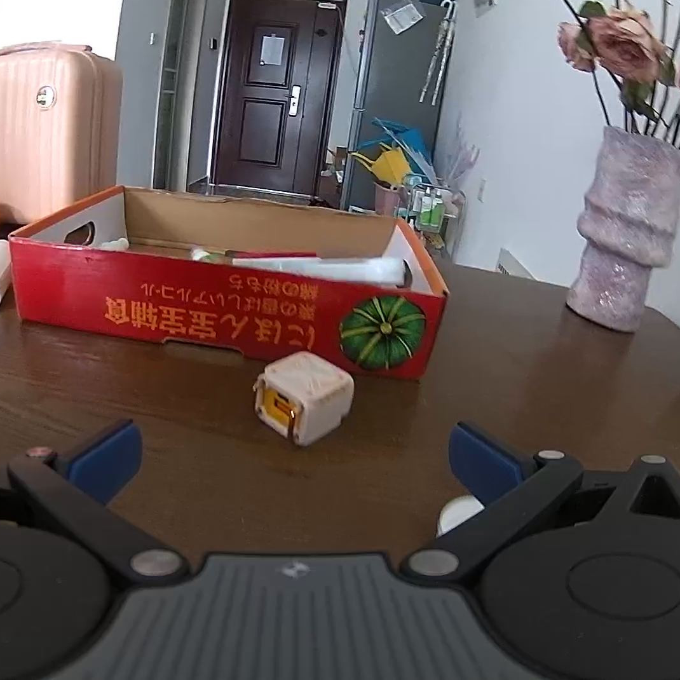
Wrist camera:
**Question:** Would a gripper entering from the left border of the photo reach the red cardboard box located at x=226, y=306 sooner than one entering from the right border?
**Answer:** Yes

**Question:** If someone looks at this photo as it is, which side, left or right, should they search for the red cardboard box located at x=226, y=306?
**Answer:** Left

